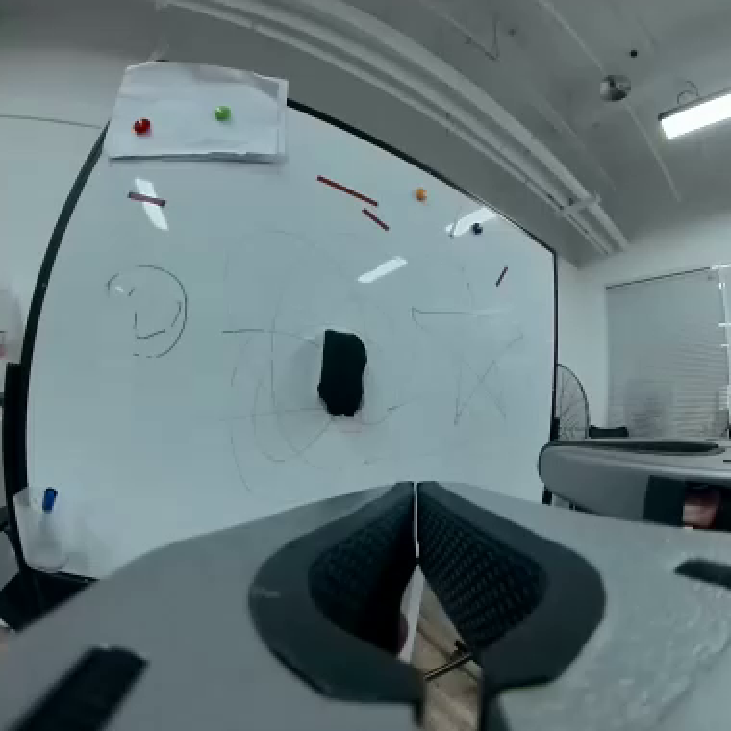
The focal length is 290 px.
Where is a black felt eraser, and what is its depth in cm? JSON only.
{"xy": [341, 387], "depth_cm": 44.5}
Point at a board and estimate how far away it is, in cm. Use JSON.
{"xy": [191, 301], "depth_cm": 36.7}
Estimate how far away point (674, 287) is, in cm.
214.8
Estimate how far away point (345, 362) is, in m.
0.454
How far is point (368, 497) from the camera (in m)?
0.096
